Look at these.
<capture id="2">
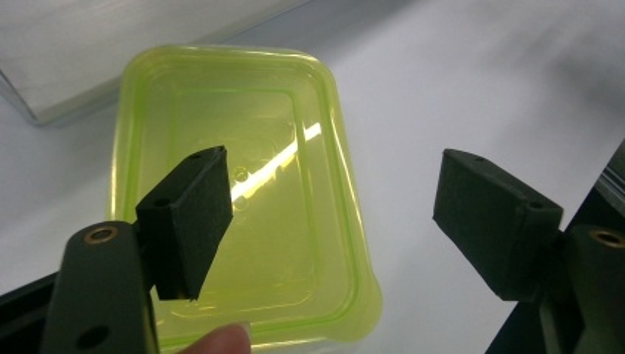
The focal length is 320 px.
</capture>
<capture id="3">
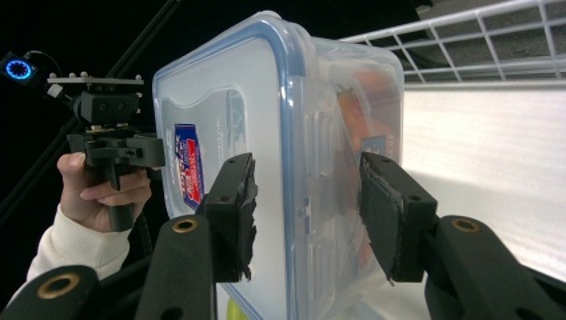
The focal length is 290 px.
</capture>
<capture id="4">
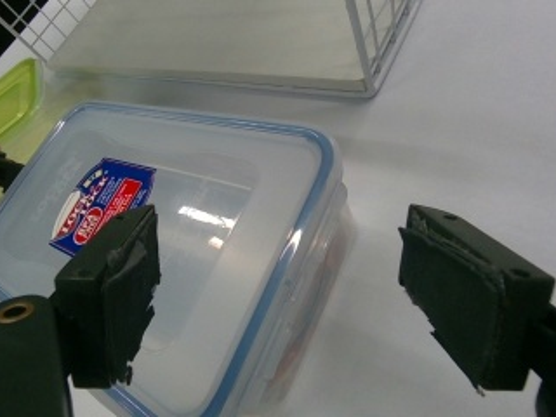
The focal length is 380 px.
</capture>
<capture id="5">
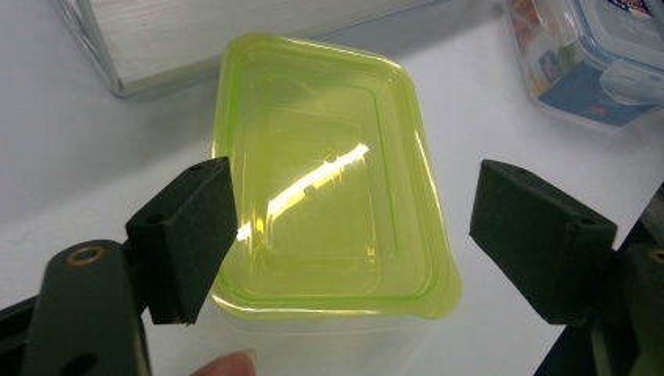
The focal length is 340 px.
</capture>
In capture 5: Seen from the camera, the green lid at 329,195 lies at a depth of 6.5in.
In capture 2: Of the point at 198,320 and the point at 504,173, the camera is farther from the point at 198,320.
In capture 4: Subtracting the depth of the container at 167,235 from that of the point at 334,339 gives 1.2in.
